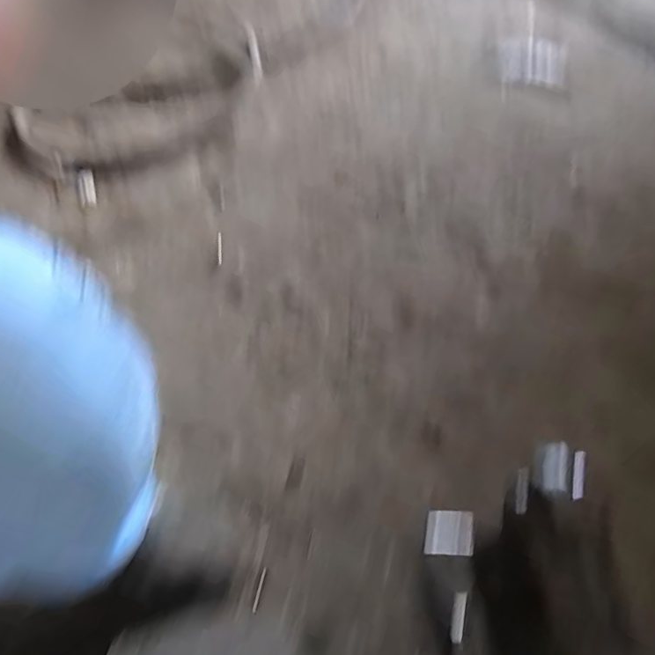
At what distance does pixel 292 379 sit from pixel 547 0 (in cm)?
134.3

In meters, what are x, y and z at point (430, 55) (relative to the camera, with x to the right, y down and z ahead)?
(0.228, -0.604, 1.153)

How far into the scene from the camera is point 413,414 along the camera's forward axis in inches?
24.09

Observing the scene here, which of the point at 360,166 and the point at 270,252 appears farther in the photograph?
the point at 360,166

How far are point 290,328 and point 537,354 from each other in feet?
1.049

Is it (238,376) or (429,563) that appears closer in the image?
(429,563)

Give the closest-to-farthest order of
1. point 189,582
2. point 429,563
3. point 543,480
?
point 543,480
point 189,582
point 429,563

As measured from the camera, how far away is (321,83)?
1.159 m

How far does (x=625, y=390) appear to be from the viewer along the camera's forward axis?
597 mm

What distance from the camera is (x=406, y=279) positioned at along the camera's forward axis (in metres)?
0.723

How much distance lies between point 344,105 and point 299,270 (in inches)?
19.88

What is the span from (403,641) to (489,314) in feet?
1.301

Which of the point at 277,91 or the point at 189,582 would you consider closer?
the point at 189,582

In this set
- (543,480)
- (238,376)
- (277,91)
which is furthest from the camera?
(277,91)

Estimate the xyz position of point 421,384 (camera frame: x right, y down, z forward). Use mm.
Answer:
(115, 70, 631)

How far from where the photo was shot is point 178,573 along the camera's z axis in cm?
45.4

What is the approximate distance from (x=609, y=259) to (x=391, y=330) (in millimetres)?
337

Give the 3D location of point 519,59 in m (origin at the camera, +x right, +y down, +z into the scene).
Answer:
(0.456, -0.634, 1.221)

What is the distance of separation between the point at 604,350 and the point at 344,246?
386 mm

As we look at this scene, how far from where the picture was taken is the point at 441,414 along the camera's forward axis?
608 mm

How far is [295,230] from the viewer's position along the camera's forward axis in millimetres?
831

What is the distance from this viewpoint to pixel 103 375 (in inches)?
8.69

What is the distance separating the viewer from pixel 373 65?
1165mm
